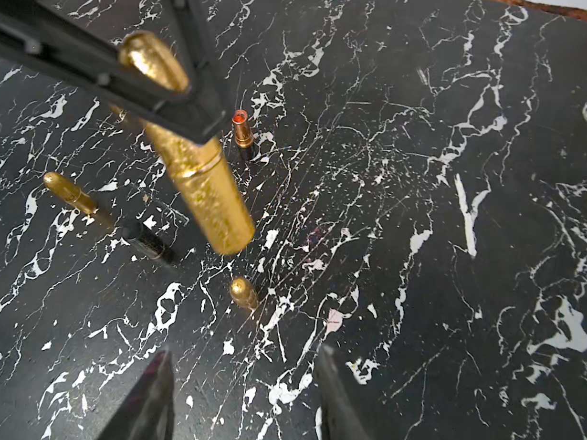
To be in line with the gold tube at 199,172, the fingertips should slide 1.6 cm to the left.
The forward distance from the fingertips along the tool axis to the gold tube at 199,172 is 2.9 cm.
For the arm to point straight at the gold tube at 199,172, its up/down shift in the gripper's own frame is 4.5 cm up.
